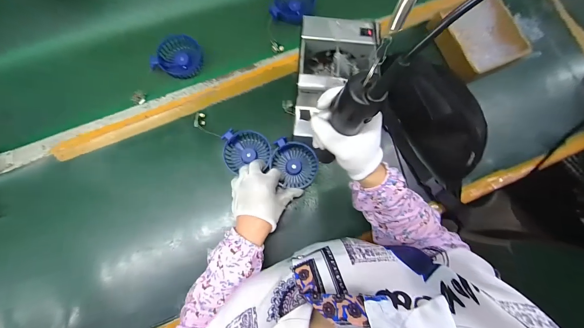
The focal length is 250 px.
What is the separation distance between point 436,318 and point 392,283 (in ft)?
0.17

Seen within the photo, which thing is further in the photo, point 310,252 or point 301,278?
point 310,252

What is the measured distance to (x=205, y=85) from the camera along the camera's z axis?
53.6 cm

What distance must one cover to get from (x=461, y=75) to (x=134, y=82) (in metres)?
0.75

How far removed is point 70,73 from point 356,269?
70.4 cm

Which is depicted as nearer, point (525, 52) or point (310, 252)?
point (310, 252)

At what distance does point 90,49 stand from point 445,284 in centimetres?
78.7

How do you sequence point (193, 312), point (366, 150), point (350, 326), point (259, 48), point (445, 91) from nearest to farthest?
point (350, 326)
point (366, 150)
point (193, 312)
point (445, 91)
point (259, 48)

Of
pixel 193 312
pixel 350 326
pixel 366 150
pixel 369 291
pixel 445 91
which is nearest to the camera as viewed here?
pixel 350 326

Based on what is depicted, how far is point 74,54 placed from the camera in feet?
1.83

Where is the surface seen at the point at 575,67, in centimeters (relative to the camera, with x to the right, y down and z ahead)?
(63.5, -21.7, 56.9)

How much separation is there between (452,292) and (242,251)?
276 millimetres

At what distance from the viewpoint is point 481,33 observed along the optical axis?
52.0cm

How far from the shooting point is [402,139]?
521mm

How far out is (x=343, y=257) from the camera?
30.9 cm

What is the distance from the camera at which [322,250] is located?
33.5cm

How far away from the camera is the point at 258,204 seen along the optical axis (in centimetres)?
41.6

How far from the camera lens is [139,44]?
0.62m

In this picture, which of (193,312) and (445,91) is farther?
(445,91)

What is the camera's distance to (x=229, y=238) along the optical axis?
0.41 m

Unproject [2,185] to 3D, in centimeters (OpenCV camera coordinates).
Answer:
(-54.2, 4.0, 47.4)

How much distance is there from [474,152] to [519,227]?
645mm

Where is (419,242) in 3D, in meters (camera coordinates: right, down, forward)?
(0.189, 0.116, 0.377)
